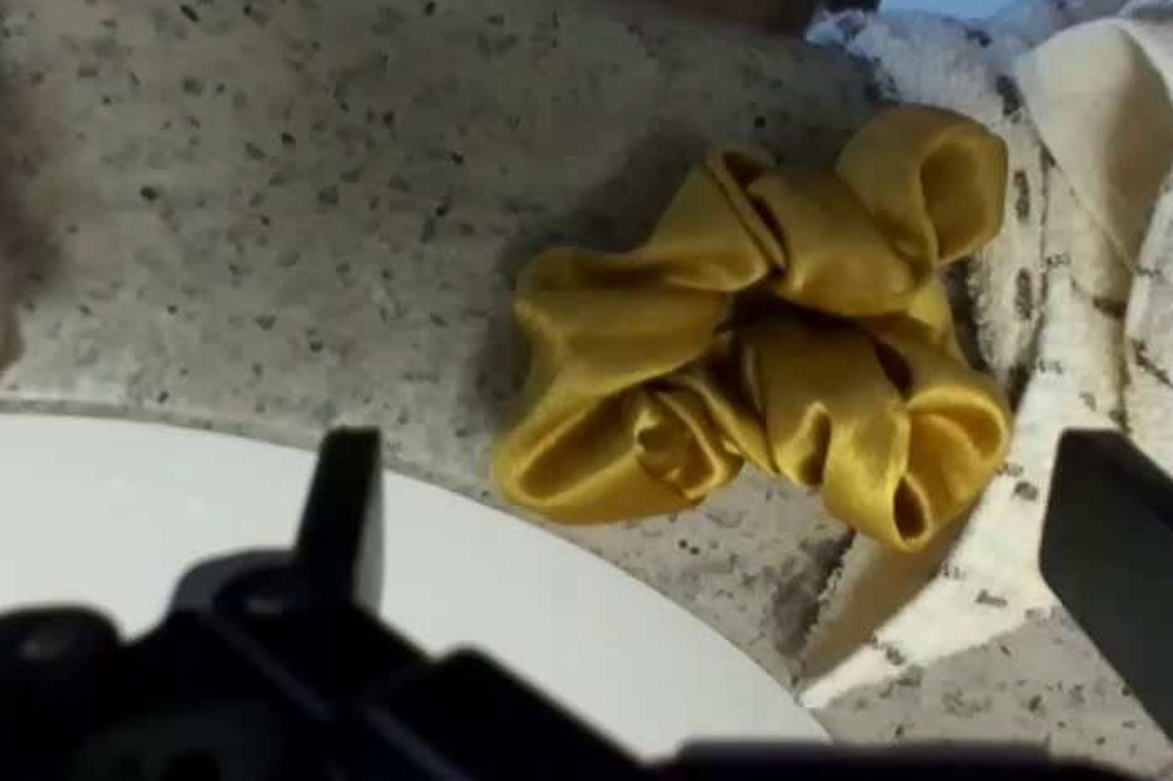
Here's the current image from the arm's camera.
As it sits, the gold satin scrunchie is 1.6 inches tall.
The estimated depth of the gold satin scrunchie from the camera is 9.0 inches.
